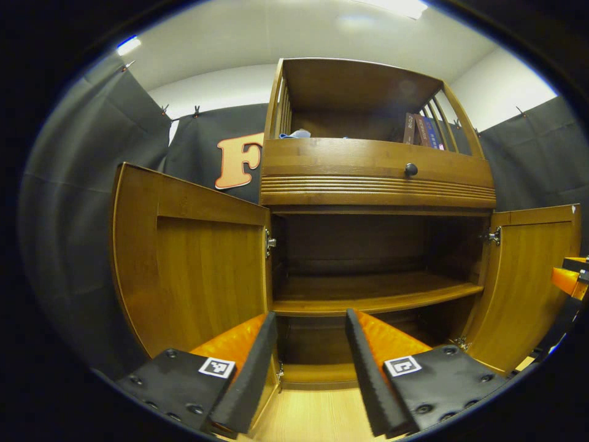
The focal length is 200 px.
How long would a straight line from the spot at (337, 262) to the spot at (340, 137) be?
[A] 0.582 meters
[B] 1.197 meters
A

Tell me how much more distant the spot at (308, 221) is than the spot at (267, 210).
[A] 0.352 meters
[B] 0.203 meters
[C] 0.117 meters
A

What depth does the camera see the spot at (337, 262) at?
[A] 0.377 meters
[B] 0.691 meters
B

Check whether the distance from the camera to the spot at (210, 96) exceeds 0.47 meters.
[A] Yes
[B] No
A

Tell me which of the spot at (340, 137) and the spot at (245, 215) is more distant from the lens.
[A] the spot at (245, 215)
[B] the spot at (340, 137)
B

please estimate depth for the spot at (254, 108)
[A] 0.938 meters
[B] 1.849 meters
A

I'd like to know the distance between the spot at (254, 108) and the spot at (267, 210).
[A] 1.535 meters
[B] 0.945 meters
B

